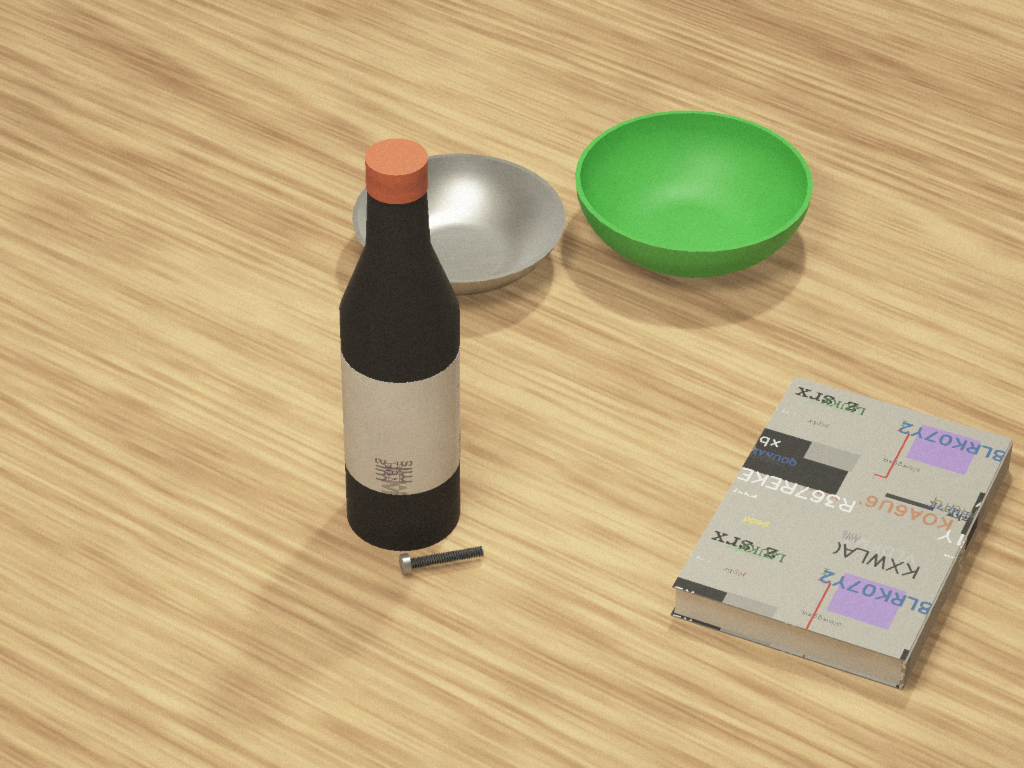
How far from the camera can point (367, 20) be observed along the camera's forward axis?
186.9 centimetres

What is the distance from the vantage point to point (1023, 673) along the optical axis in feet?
4.682

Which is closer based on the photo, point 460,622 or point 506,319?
point 460,622

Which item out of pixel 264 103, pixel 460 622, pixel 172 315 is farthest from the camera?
pixel 264 103

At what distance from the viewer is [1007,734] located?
1.396m

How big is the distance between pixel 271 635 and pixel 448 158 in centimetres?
37.6

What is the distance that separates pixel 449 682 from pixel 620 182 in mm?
407

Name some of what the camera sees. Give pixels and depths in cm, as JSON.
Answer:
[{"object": "bottle", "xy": [400, 365], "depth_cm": 140.7}, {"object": "book", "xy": [844, 531], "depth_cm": 147.4}]

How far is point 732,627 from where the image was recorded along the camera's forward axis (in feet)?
4.738

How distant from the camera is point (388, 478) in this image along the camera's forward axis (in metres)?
1.457

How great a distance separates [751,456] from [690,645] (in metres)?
0.127

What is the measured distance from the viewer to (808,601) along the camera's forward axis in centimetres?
143.5

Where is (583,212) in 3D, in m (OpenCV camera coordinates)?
(0.041, -0.099, 1.654)

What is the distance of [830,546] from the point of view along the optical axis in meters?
1.465

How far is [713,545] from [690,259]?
0.217 m

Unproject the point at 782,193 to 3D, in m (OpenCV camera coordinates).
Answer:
(0.160, -0.113, 1.695)

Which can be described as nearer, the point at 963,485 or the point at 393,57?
the point at 963,485

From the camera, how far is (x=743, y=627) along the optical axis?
4.727ft
